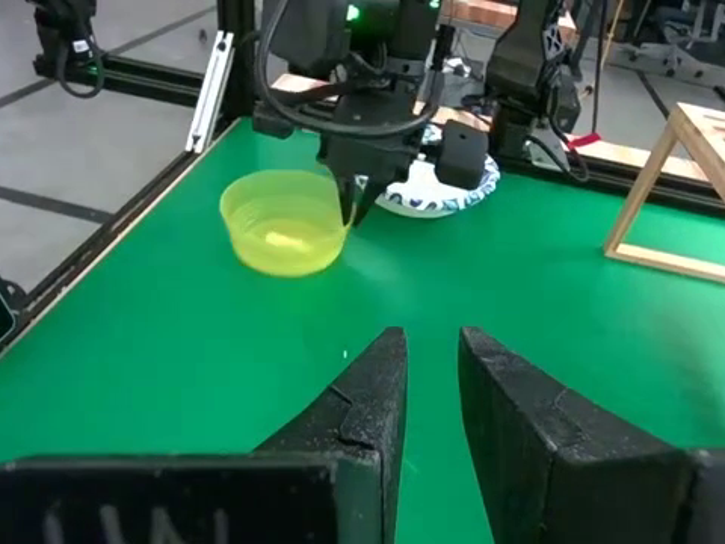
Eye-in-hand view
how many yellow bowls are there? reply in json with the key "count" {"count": 1}
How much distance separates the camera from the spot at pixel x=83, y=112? 268.8 cm
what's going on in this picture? a black robot arm is gripping the edge of a translucent yellow bowl on a green tabletop, with a patterned white dish behind it and another gripper's jaws in the foreground.
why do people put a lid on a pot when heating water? the lid traps heat and steam so the water boils faster.
